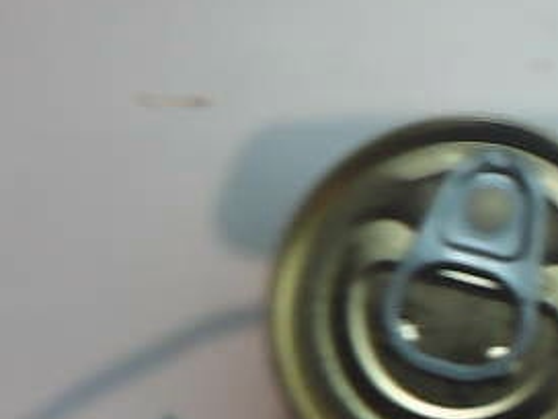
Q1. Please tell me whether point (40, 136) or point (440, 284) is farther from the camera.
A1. Point (40, 136).

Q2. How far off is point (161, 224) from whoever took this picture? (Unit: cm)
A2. 18.1 centimetres.

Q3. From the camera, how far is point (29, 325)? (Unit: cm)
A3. 18.2 centimetres.

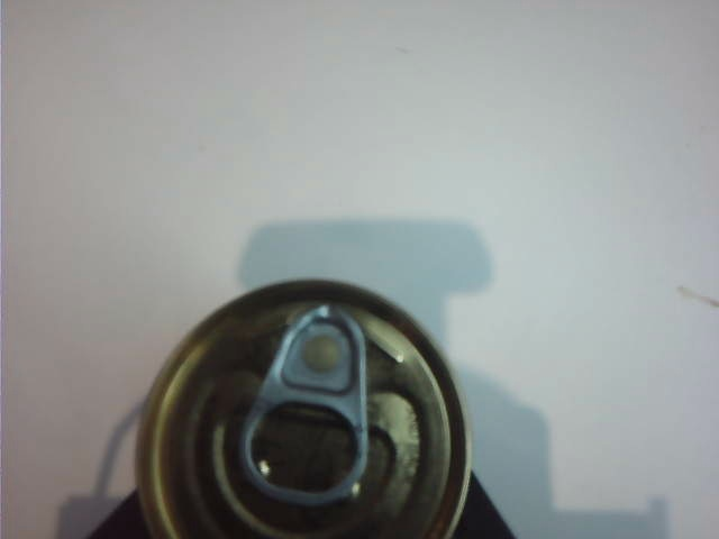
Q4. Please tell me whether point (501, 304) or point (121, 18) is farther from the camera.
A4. Point (121, 18).

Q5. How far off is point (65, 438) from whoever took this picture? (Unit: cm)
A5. 16.8 centimetres.

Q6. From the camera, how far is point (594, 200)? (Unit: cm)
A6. 17.6 centimetres.

